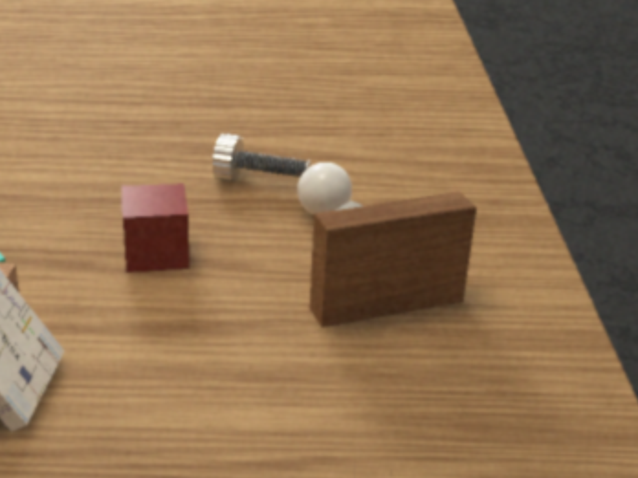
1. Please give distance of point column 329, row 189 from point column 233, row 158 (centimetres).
10.1
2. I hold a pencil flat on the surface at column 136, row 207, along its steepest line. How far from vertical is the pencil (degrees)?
89
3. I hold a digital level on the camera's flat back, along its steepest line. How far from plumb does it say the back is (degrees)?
31
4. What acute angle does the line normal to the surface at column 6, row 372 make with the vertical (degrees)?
58
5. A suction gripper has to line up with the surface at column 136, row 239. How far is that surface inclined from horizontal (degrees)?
90
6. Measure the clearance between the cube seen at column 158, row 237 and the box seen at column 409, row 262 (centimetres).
9.8
